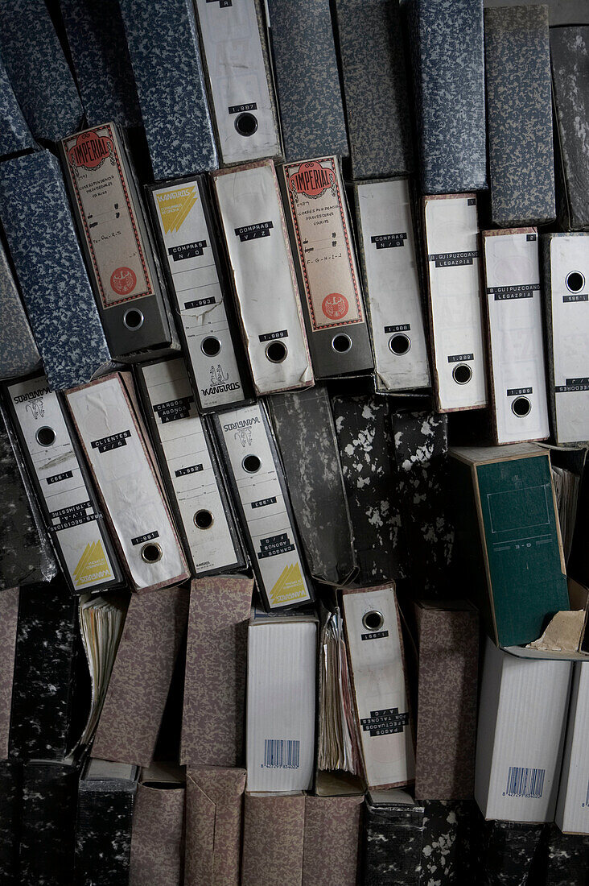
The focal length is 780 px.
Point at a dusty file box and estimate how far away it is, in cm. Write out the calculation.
Pixel: (199, 292)
Opposite edges: (175, 183), (226, 406)
Size in the image = sqrt((226 - 175)^2 + (406 - 183)^2) = 229 px
Physical size: about 34.7 cm
Depth = focal length * physical size / size in the image = 780 * 34.7 / 229 = 118.2 cm
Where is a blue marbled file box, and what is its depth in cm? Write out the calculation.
Pixel: (520, 116)
Opposite edges: (515, 6), (521, 226)
Size in the image = sqrt((521 - 515)^2 + (226 - 6)^2) = 220 px
Physical size: about 32.6 cm
Depth = focal length * physical size / size in the image = 780 * 32.6 / 220 = 115.6 cm
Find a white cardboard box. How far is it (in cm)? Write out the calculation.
Pixel: (519, 735)
Opposite edges: (516, 821), (525, 659)
Size in the image = sqrt((525 - 516)^2 + (821 - 659)^2) = 162 px
Physical size: about 24.5 cm
Depth = focal length * physical size / size in the image = 780 * 24.5 / 162 = 118.0 cm
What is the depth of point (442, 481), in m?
1.248
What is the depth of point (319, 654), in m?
1.245
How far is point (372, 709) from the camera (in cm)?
125.1
